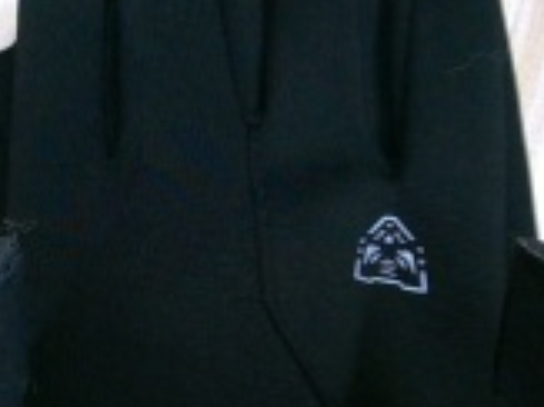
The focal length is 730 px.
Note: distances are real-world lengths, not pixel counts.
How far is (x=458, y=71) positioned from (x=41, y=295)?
105 mm

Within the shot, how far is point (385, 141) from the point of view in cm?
16.6

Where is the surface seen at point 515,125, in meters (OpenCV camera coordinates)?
(0.056, -0.018, 0.174)

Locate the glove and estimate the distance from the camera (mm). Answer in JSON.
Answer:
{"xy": [245, 258], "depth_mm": 145}

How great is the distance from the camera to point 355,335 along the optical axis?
139 millimetres

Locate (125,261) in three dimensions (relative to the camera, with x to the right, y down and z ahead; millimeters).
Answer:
(-29, 11, 139)

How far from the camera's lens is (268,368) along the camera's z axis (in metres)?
0.131

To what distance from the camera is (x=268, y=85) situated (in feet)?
0.547

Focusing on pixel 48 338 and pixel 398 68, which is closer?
pixel 48 338

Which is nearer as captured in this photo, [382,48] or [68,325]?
[68,325]

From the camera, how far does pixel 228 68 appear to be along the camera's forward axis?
167 millimetres

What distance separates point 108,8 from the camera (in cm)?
16.9

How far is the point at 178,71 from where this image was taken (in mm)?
165

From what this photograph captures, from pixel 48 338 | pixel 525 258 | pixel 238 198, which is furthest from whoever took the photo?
pixel 238 198

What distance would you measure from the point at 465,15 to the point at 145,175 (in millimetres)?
86

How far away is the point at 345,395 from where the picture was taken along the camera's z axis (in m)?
0.131

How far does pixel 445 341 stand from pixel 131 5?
0.102 m

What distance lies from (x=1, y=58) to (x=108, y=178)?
4.2 centimetres
